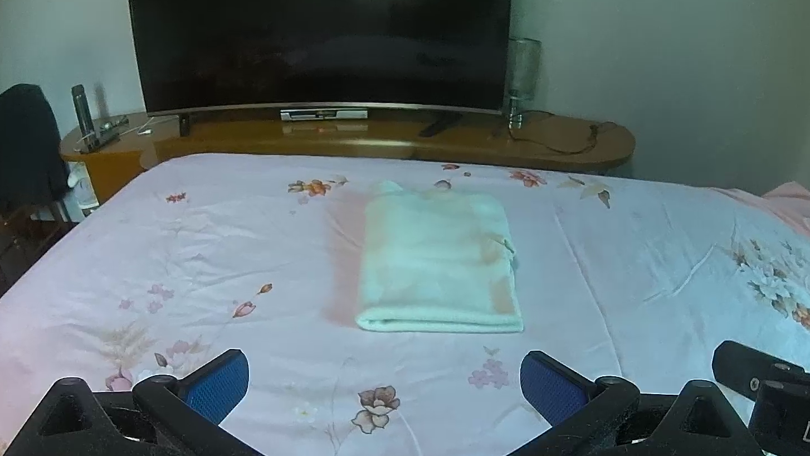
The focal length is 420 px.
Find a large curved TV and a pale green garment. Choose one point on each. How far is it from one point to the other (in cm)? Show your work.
Large curved TV: at (320, 3), depth ≈ 104.3 cm
Pale green garment: at (437, 259), depth ≈ 51.9 cm
Gap in the image plane ≈ 77.8 cm
Depth gap = 104.3 - 51.9 = 52.4 cm
Straight-line distance = √(gap in the image plane² + depth gap²) = √(77.8² + 52.4²) = 93.8 cm
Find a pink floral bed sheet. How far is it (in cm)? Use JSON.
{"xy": [191, 270], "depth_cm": 53.3}
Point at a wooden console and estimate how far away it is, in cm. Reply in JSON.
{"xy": [353, 139], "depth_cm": 118.1}
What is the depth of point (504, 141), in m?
1.147
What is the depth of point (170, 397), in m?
0.084
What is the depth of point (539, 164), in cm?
106.9
